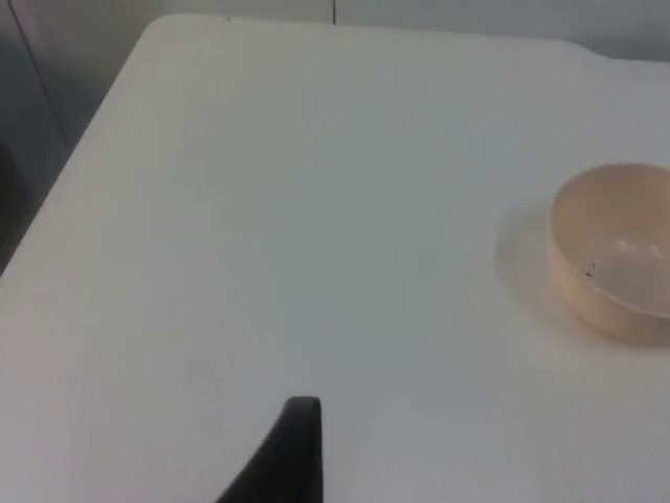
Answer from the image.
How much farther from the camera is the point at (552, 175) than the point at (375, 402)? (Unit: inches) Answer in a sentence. Relative to the camera, the point at (552, 175) is deeper than the point at (375, 402) by 5.9 inches.
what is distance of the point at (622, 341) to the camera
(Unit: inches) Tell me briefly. The point at (622, 341) is at a depth of 18.5 inches.
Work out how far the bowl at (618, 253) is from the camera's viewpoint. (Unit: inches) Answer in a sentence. The distance between the lens and the bowl at (618, 253) is 20.6 inches.
